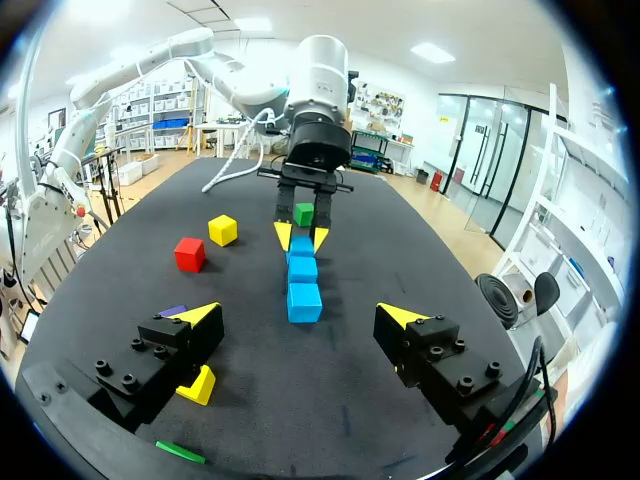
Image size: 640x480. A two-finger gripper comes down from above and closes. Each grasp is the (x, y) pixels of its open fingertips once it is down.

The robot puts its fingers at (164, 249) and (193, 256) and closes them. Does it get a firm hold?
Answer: No

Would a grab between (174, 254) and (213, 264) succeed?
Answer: Yes

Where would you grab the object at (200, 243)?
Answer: [[174, 255], [213, 258]]

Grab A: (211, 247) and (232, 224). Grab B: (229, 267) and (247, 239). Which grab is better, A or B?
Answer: A

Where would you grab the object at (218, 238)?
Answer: [[196, 241], [249, 229]]

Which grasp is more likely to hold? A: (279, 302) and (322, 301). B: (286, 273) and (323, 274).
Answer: A

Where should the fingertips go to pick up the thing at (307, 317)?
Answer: [[277, 306], [325, 308]]

